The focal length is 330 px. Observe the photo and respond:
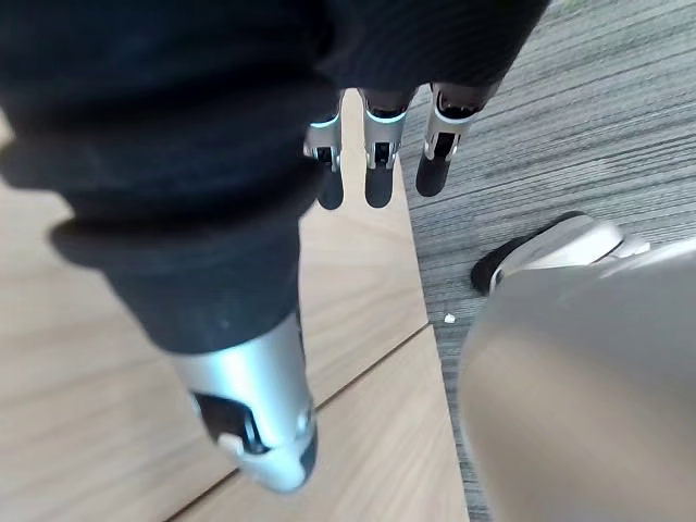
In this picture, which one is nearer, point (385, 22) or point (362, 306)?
point (385, 22)

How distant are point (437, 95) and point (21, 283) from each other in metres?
0.17

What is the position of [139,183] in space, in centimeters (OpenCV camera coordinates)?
(-2.7, -1.3, 4.6)

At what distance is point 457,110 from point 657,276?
9.0 centimetres

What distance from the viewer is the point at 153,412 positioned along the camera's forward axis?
0.16m

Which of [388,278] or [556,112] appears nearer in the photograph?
[388,278]

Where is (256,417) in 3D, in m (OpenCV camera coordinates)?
(-0.017, 0.030, 0.069)

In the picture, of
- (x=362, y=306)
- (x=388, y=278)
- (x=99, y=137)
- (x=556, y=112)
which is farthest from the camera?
(x=556, y=112)

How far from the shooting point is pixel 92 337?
5.72 inches

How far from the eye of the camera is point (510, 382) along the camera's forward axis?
0.09 meters

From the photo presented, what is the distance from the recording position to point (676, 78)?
445 millimetres

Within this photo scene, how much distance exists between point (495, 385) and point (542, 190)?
53.6cm

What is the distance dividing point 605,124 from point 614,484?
58.1 centimetres

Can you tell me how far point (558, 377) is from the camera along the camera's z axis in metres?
0.08

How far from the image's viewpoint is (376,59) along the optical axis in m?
0.07

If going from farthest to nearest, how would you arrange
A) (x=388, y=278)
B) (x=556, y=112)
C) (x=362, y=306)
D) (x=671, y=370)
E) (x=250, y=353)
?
(x=556, y=112)
(x=388, y=278)
(x=362, y=306)
(x=671, y=370)
(x=250, y=353)

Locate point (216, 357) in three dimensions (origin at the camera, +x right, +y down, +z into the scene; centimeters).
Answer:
(-2.3, 1.6, 6.3)

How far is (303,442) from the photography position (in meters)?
0.09

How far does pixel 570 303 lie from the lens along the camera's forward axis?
0.304ft

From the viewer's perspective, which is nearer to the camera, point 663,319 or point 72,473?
point 663,319

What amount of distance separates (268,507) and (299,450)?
0.497 feet

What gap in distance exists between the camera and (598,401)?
7.5cm
